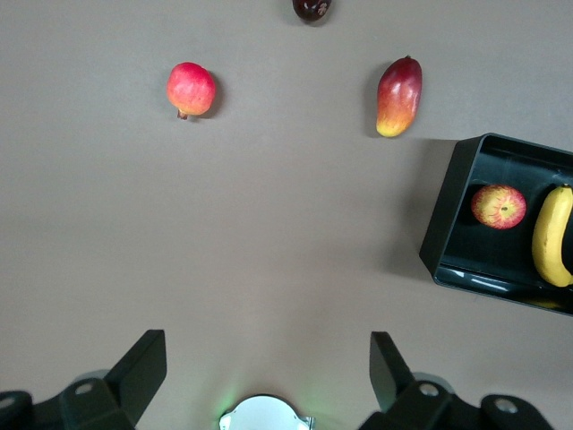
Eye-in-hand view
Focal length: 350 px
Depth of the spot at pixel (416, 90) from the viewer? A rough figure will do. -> About 53 centimeters.
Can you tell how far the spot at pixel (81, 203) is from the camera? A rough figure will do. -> About 65 centimeters.
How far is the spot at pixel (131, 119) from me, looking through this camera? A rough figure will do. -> About 61 centimeters.
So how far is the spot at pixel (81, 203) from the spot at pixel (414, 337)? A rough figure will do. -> About 69 centimeters.
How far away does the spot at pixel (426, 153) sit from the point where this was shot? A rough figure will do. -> About 60 centimeters.
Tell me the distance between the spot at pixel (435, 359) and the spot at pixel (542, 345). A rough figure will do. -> About 21 centimeters.
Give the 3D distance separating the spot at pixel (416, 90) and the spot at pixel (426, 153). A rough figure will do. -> About 12 centimeters.
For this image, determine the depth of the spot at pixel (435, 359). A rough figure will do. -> About 69 centimeters.
